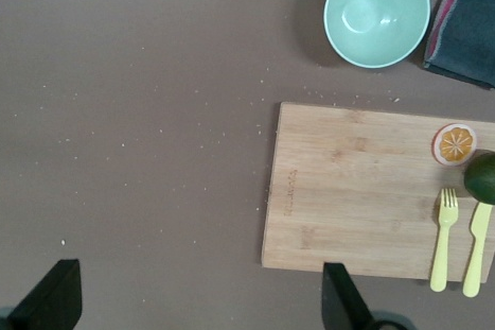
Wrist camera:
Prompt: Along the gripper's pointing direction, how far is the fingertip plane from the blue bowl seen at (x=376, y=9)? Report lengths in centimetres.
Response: 34.8 cm

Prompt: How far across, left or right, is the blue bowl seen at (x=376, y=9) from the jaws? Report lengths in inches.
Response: 7.4 in to the right

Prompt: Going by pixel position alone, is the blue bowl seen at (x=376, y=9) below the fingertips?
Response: no

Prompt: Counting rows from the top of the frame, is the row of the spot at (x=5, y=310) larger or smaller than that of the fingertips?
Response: larger

